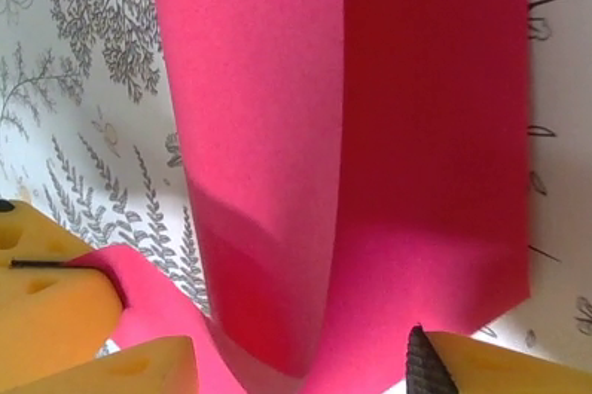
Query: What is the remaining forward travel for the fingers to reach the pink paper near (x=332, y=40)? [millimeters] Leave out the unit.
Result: 6
